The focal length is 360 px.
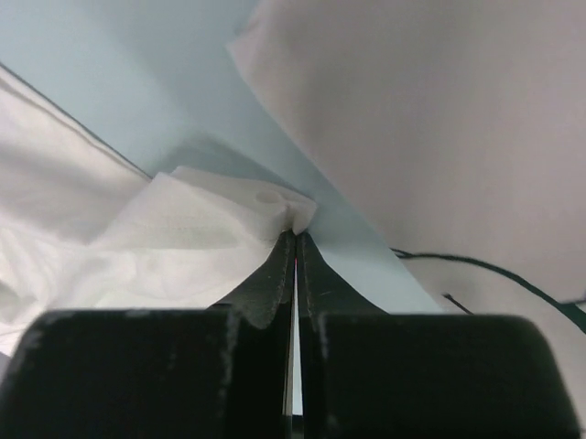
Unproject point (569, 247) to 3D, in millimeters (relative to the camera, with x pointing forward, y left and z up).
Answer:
(87, -67, -6)

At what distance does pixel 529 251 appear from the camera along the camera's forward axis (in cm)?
9.2

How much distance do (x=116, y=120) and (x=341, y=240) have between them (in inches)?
3.95

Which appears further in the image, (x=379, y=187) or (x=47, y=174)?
(x=47, y=174)

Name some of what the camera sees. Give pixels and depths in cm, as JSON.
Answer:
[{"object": "cloth", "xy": [183, 237], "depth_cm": 14.5}]

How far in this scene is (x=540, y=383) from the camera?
30mm

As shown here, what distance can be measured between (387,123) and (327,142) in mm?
19

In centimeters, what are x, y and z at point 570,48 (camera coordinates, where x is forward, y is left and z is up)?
(6.4, -4.9, 3.1)

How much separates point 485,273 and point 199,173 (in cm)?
10.5

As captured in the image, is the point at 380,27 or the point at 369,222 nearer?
the point at 380,27

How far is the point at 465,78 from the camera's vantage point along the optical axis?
7.5 centimetres

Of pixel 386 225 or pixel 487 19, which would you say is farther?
pixel 386 225

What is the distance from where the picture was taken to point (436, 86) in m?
0.08

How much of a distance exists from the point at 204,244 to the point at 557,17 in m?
0.13

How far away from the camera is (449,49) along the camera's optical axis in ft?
0.24

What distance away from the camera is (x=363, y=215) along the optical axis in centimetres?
11.6

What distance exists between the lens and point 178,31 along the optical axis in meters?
0.10

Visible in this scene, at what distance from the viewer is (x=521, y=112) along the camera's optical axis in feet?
0.24
